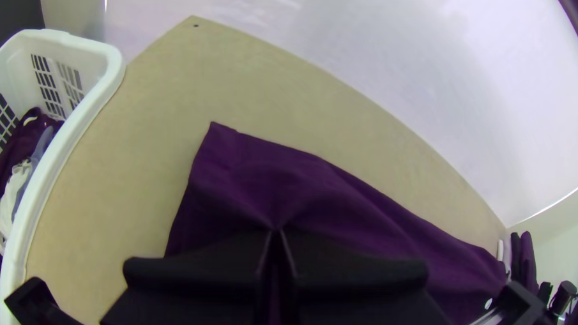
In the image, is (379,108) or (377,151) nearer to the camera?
(377,151)

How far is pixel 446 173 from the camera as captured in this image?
0.34 meters

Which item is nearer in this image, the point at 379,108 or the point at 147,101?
the point at 147,101

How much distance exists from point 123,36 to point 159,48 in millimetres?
430

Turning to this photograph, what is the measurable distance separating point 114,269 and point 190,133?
0.12 meters

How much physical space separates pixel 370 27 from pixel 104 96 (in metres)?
0.40

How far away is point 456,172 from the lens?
36.7 centimetres

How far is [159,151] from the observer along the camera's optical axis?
0.494 feet

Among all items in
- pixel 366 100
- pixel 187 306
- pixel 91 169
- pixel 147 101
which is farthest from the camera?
pixel 366 100

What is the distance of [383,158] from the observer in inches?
10.25

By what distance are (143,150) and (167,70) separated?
0.09 m

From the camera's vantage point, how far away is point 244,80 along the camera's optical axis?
8.63 inches

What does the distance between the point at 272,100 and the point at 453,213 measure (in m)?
0.35

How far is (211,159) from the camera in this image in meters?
0.16

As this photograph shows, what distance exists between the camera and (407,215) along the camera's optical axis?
22.5 centimetres

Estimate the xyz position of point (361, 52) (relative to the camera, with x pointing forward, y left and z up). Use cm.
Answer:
(36.7, -14.0, 20.9)

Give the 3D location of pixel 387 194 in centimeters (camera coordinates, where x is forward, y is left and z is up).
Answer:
(23.5, -11.4, -3.6)

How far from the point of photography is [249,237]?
75mm

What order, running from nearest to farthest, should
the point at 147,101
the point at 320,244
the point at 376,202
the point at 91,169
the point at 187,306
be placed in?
the point at 187,306 → the point at 320,244 → the point at 91,169 → the point at 147,101 → the point at 376,202

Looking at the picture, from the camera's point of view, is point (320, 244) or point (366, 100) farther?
point (366, 100)

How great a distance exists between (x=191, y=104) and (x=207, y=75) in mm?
43

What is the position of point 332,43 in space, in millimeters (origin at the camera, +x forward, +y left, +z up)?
(366, -84, 224)

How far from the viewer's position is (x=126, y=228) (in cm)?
11.6
